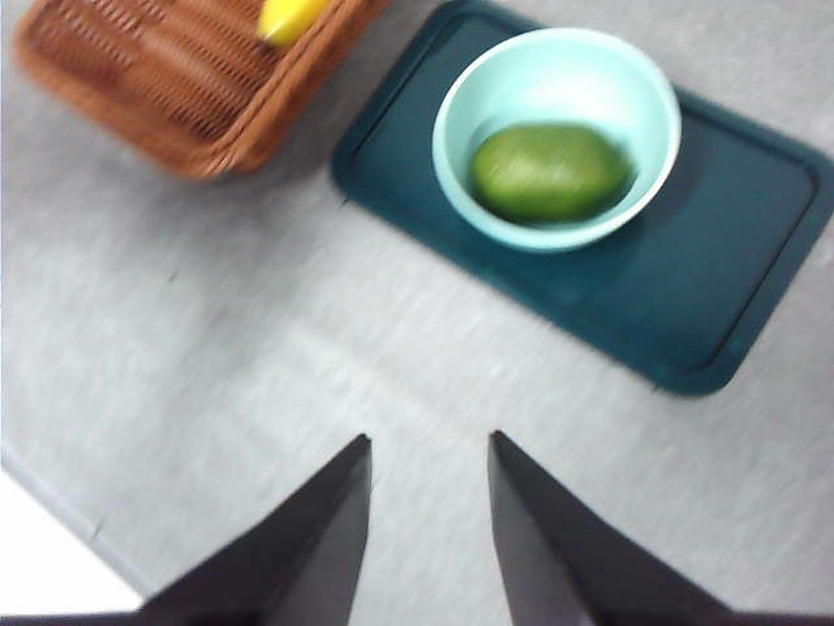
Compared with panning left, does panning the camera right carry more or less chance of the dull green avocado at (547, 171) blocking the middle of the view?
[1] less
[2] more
[2]
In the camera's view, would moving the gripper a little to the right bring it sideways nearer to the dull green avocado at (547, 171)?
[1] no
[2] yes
[2]
